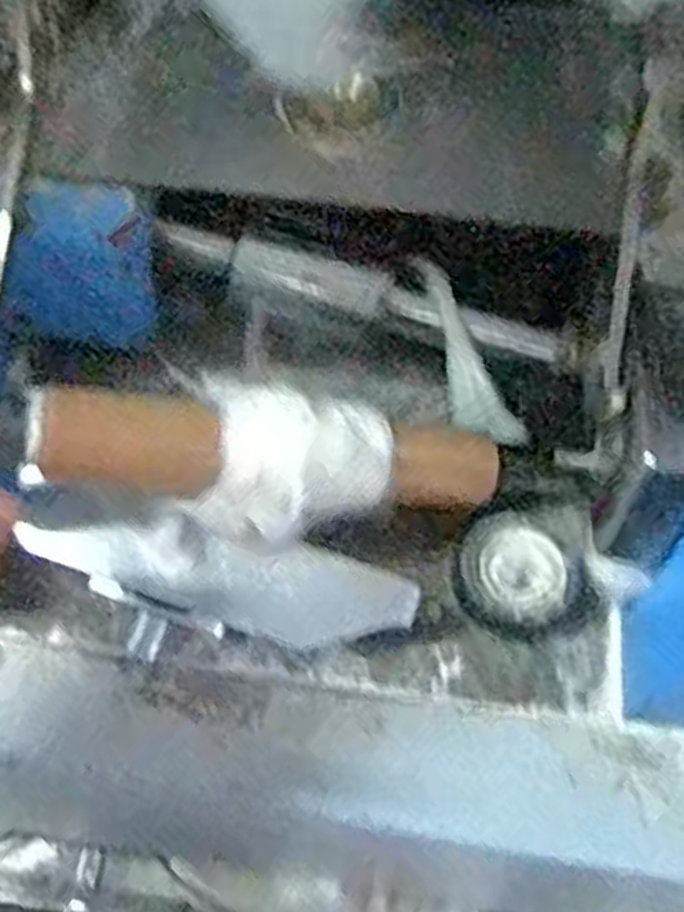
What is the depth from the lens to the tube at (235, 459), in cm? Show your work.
Opposite edges: (25, 433), (494, 494)
True span across the line of sight: about 18.2 cm
Span in pixels = sqrt((494 - 25)^2 + (494 - 433)^2) = 473 px
Focal length: about 960 px
Depth = focal length * true span / span in pixels = 960 * 18.2 / 473 = 36.9 cm
